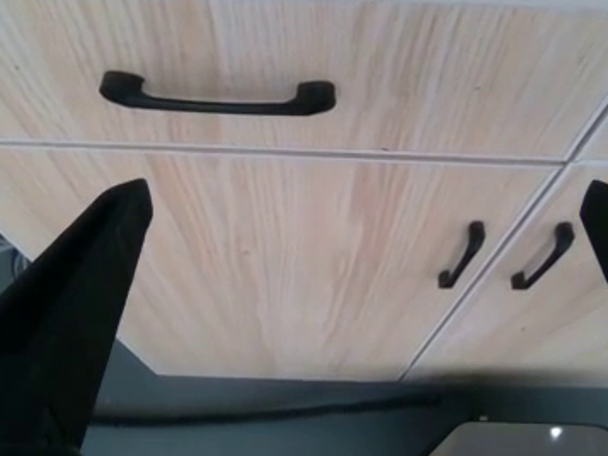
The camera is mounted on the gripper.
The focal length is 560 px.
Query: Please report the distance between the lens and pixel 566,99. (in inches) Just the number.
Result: 12.4
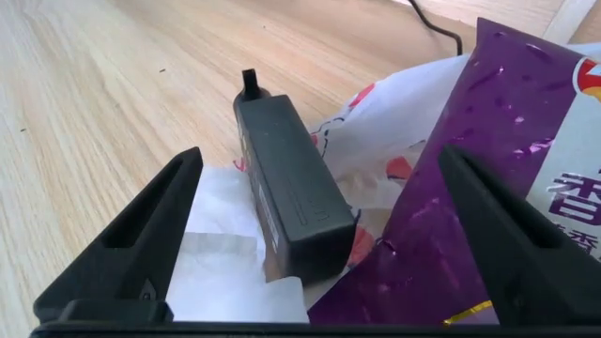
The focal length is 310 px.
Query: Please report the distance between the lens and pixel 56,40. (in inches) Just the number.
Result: 14.1
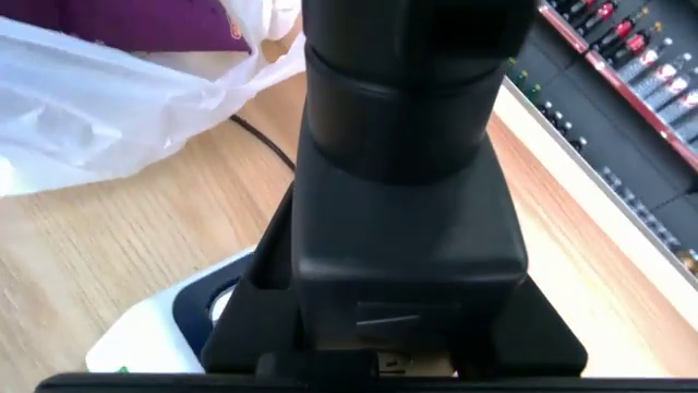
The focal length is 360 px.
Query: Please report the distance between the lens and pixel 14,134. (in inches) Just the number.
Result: 6.4
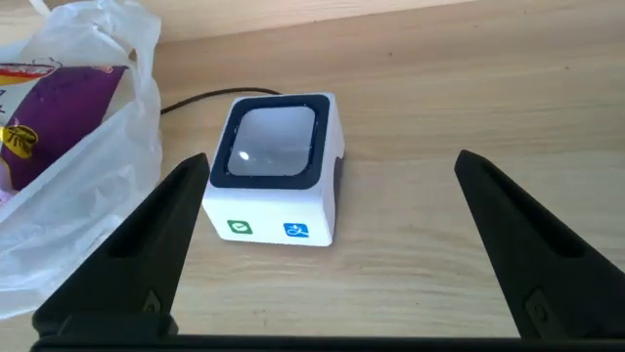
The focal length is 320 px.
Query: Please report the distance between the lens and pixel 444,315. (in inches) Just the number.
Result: 7.8
